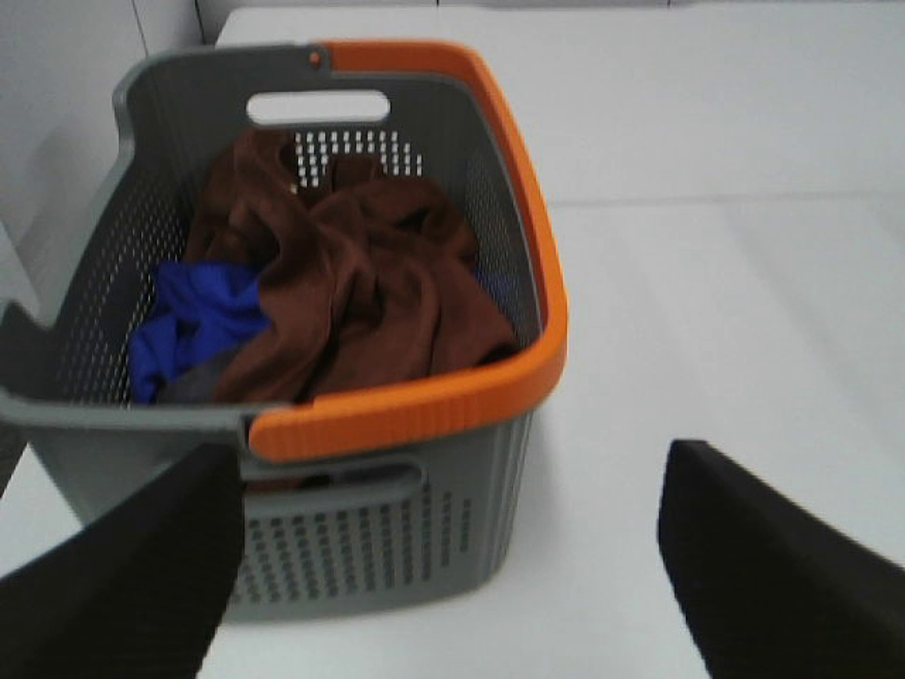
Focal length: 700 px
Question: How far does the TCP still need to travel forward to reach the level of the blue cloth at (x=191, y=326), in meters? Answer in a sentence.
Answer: The axial distance from the jaws to the blue cloth at (x=191, y=326) is 0.337 meters.

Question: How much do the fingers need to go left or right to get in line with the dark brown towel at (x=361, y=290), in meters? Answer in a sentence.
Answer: The left/right gap between the gripper fingers and the dark brown towel at (x=361, y=290) measures 0.052 meters to the left.

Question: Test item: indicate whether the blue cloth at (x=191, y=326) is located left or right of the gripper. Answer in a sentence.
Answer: Aligning the TCP with the blue cloth at (x=191, y=326) requires a shift to the left.

